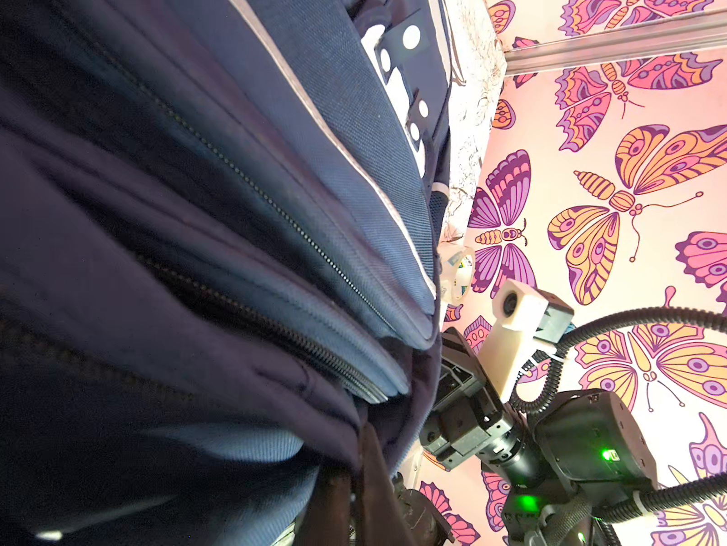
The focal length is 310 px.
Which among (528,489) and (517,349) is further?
(528,489)

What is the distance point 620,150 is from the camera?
0.561m

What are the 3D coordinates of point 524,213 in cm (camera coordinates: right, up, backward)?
(33.2, 11.7, -64.6)

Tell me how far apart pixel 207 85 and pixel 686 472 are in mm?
747

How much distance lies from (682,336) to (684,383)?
68 millimetres

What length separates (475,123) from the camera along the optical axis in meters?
0.575

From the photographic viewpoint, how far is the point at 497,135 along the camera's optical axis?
68.8cm

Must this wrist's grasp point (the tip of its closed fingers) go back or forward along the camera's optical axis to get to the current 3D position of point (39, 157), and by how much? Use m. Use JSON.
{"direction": "back", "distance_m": 0.045}

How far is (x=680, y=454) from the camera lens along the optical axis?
496 millimetres

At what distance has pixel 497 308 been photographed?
262mm

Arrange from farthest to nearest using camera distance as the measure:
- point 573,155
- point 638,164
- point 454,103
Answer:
point 573,155
point 638,164
point 454,103

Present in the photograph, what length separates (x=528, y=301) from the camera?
0.235 m

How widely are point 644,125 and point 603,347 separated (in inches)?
14.41

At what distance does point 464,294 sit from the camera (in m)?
0.585

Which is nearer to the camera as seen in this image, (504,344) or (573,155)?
(504,344)

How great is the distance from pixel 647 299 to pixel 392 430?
24.54 inches

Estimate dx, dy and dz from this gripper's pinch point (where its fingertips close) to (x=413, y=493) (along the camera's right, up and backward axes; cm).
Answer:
(7.7, -25.3, -36.1)

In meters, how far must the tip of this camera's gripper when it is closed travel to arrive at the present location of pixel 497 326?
0.202

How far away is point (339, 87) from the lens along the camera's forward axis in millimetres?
105

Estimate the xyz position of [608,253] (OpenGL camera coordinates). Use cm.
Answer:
(43.5, 3.3, -56.1)

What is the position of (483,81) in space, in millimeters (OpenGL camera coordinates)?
(218, 327, -561)

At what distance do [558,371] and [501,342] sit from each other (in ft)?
0.175

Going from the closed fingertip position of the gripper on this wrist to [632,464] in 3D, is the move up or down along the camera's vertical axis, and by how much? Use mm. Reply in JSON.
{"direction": "down", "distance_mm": 75}

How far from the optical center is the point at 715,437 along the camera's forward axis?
0.477m

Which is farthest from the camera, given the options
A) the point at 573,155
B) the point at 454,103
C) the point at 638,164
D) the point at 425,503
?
the point at 573,155

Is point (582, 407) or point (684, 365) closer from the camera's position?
point (582, 407)

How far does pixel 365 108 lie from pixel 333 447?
0.340ft
